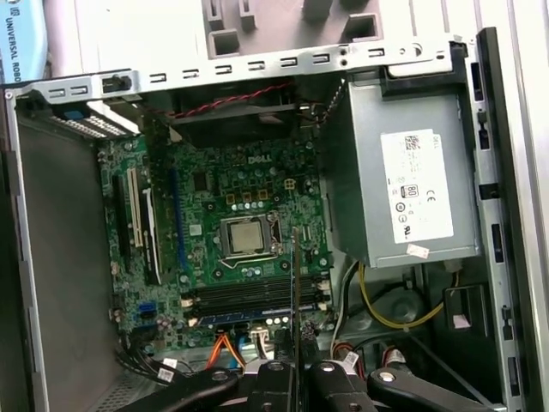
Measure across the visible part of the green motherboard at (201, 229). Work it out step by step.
Actual size ~ 24.1 cm
Edge pixels: (109, 239), (323, 218)
Apparent size = sqrt((323 - 109)**2 + (239 - 218)**2) = 215 px
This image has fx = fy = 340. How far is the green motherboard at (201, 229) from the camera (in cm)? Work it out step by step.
Depth = focal length * actual size / apparent size = 340 * 24.1 / 215 = 38.1 cm
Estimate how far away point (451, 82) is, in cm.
23.2
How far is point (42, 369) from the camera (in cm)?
23.2
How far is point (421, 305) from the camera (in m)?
0.39
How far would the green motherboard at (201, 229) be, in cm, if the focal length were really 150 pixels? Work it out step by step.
Depth = focal length * actual size / apparent size = 150 * 24.1 / 215 = 16.8 cm
